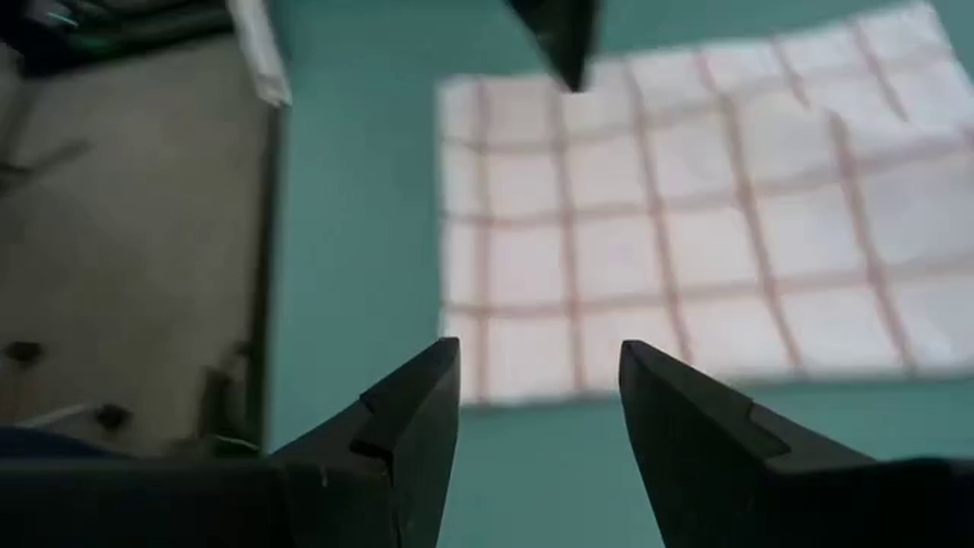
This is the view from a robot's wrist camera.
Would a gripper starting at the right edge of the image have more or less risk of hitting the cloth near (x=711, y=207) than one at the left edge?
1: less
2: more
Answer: 2
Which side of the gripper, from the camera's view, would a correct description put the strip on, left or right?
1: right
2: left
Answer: 1
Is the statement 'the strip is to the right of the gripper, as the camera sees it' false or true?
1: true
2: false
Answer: 1
